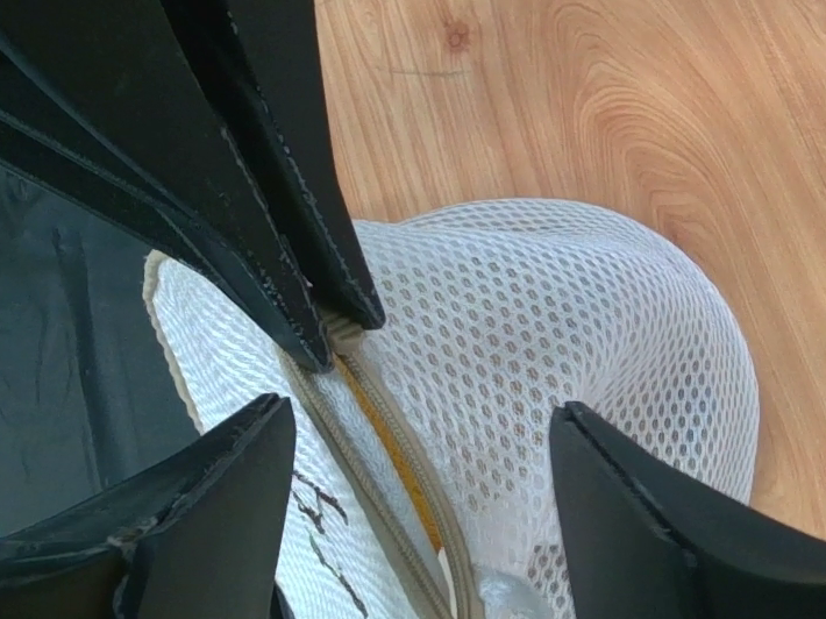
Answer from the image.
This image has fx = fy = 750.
Measured from the fingertips, the bra at [399, 448] is 8 millimeters away.
